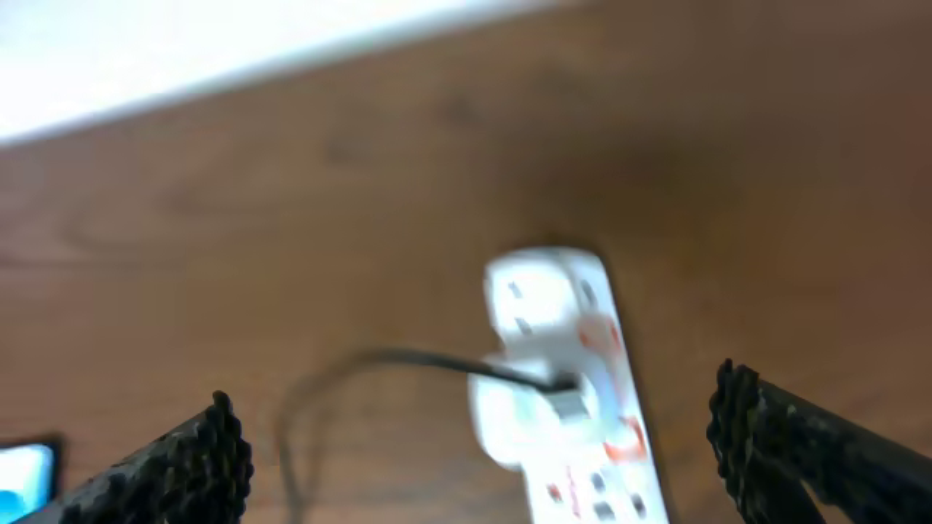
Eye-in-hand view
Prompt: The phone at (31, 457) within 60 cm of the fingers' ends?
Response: yes

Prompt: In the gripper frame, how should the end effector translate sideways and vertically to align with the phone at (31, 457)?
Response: 30.1 cm left, 19.0 cm down

